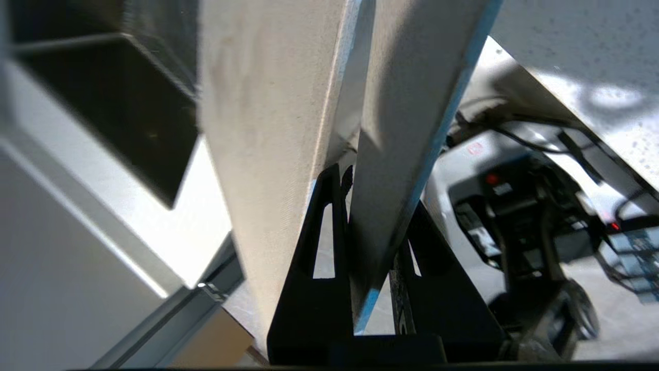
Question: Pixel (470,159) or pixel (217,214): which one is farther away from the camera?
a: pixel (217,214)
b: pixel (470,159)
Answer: b

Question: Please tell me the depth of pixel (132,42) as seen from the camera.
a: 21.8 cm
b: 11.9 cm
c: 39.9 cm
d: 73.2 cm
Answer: d

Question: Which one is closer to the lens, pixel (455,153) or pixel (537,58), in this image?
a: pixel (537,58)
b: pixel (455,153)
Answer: a

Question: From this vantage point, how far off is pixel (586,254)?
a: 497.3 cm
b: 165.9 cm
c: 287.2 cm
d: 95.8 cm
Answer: d

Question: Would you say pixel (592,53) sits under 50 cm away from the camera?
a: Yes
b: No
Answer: a

